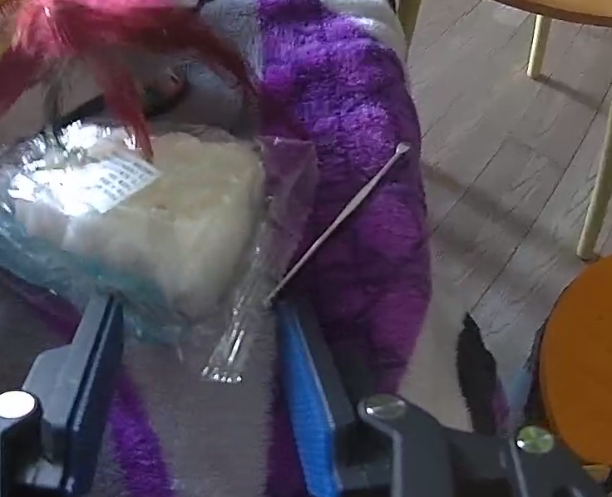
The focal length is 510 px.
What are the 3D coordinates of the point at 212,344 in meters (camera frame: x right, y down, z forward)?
(-0.023, 0.025, 0.126)

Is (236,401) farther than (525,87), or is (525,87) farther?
(525,87)

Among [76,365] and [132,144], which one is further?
[132,144]

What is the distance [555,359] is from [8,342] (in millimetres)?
409

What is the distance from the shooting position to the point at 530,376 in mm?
439

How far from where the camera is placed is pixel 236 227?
12.3cm

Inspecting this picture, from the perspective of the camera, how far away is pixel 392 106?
0.559 feet

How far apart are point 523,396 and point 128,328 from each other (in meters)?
0.426

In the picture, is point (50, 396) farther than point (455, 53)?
No

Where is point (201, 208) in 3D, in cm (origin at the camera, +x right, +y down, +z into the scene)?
(-2.5, -1.0, 11.9)

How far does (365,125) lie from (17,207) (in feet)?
0.363

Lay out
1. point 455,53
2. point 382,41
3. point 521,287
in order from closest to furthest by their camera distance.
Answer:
1. point 382,41
2. point 521,287
3. point 455,53

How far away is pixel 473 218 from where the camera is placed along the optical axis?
746 millimetres

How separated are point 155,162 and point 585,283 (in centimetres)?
43.0

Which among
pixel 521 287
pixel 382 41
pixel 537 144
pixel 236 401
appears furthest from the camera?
pixel 537 144

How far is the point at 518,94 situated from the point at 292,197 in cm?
86.6

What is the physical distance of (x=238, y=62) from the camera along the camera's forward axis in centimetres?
14.3

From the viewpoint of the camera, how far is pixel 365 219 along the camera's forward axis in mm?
146

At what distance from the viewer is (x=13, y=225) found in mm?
129

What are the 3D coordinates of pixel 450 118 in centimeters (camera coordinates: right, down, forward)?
(25.8, -21.7, 84.9)

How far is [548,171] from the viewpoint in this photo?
0.776 metres

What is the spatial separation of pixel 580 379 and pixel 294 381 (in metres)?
0.381

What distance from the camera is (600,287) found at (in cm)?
42.0
